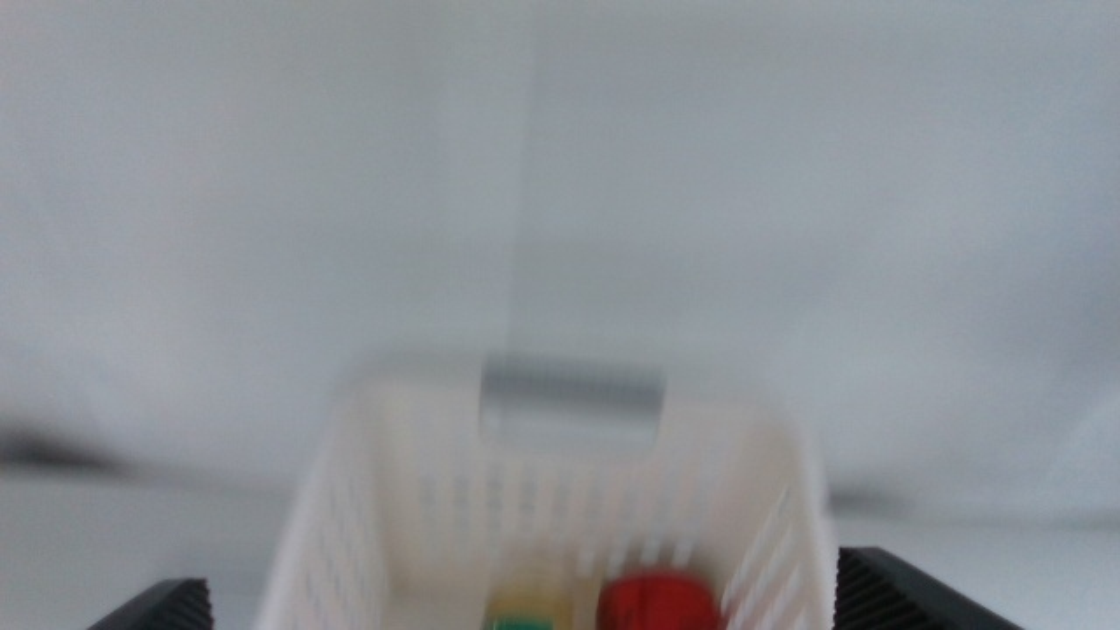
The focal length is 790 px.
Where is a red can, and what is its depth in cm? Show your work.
Position in the image: (664, 602)
Opposite edges: (599, 598), (714, 598)
Span in the image = 714 - 599 = 115 px
Real span: about 5.7 cm
Depth = focal length * real span / span in the image = 790 * 5.7 / 115 = 39.2 cm
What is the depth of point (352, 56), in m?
0.236
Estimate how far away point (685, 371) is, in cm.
36.0
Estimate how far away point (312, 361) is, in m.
0.365
